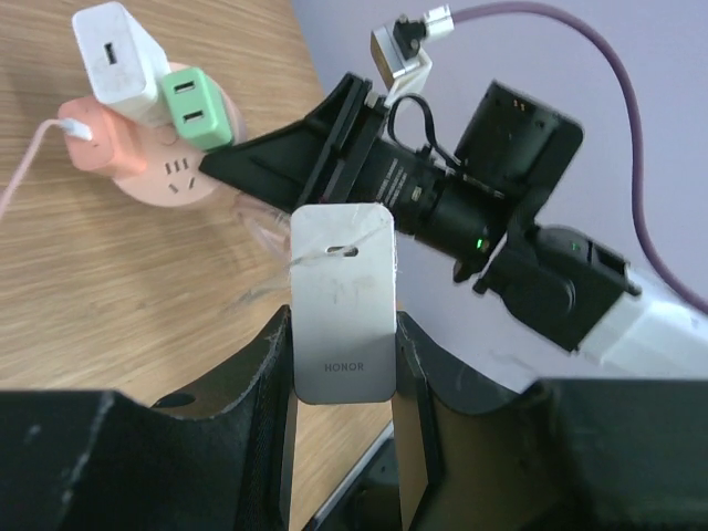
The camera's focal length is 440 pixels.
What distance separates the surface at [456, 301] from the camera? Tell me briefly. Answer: 68.3 centimetres, roughly.
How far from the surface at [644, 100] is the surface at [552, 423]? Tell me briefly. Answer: Roughly 58.9 centimetres.
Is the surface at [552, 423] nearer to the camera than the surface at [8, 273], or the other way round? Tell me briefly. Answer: Should be the surface at [552, 423].
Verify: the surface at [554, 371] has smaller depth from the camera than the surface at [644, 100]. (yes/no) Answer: No.
